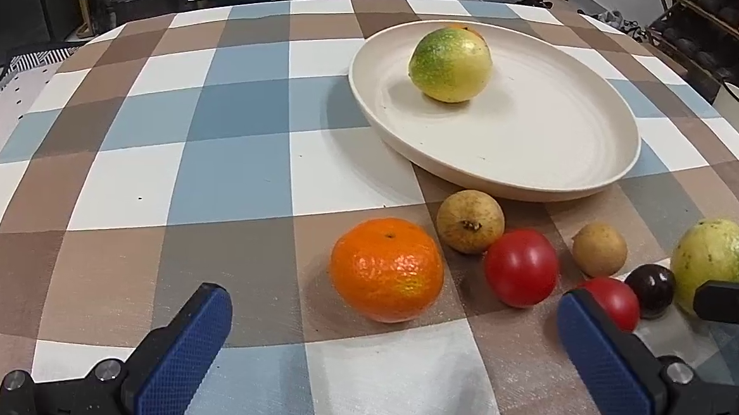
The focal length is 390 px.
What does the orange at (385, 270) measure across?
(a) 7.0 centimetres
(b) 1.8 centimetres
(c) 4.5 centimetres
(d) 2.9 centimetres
c
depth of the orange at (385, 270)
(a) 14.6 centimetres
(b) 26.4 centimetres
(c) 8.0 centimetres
a
